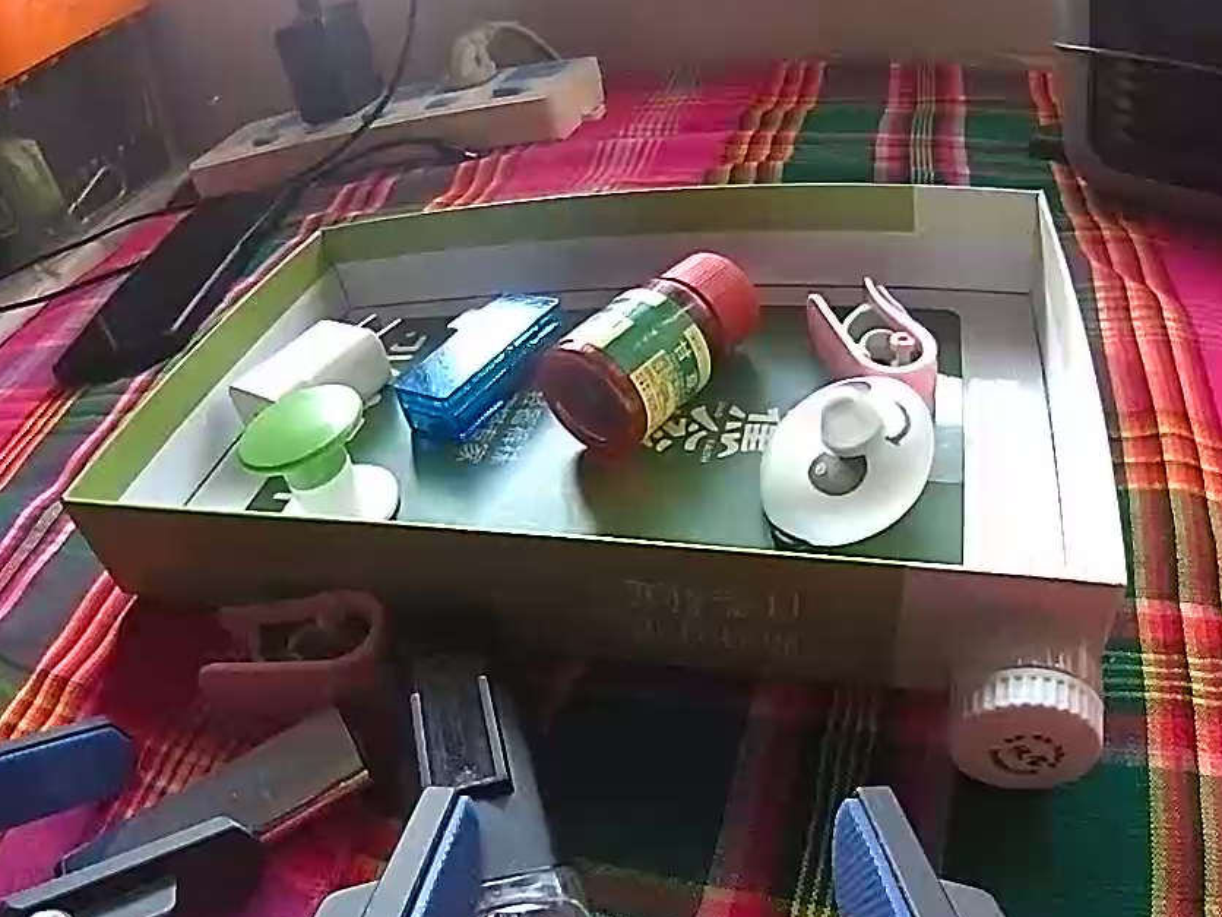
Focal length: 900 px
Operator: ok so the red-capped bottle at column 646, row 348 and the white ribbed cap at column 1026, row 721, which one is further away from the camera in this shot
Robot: the red-capped bottle
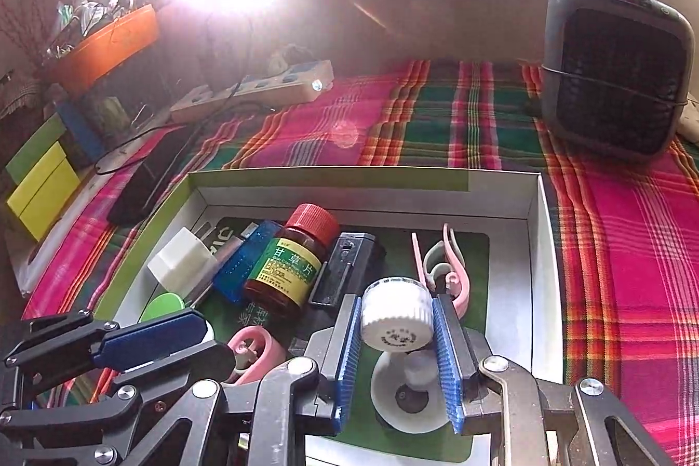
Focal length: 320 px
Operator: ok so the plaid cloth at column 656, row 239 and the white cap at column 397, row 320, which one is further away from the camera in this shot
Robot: the plaid cloth
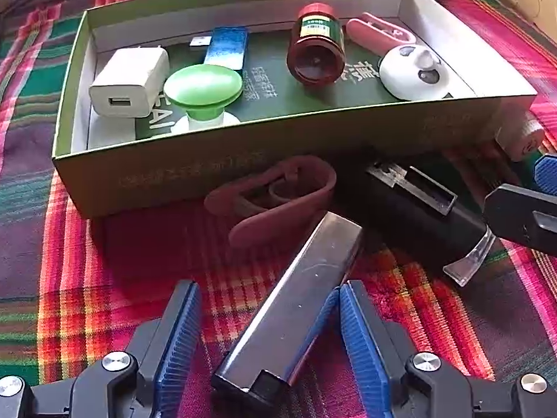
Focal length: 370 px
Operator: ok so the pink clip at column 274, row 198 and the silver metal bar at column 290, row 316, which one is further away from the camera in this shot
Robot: the pink clip
